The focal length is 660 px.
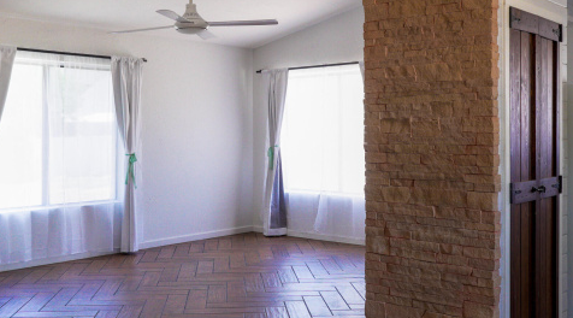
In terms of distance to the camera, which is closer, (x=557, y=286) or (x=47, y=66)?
(x=557, y=286)

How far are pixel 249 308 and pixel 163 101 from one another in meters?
3.18

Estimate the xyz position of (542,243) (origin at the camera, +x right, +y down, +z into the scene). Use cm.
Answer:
(143, 47, 374)

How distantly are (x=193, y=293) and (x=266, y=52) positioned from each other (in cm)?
370

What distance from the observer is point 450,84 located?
10.7ft

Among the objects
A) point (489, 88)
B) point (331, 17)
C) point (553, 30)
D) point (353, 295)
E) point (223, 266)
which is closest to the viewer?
point (489, 88)

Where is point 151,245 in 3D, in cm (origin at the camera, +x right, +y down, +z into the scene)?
(-145, 92, 705)

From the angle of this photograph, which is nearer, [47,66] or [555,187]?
[555,187]

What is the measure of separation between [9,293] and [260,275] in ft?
6.64

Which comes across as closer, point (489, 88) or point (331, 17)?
point (489, 88)

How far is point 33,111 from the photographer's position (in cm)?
604

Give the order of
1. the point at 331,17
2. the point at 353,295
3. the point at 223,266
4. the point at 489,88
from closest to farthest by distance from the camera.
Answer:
the point at 489,88
the point at 353,295
the point at 223,266
the point at 331,17

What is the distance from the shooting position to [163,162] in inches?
282

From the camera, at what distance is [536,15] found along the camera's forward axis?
11.8 ft

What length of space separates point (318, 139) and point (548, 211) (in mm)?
3921

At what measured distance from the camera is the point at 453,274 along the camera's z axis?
10.8 ft

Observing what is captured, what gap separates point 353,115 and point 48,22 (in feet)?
10.7

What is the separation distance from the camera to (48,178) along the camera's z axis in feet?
20.2

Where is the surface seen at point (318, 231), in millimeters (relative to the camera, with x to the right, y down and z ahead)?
(361, 825, 7540)

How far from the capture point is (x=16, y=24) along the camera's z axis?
233 inches

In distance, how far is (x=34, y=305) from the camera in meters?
4.75

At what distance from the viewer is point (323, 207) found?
7474 mm

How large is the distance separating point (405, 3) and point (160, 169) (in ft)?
14.2
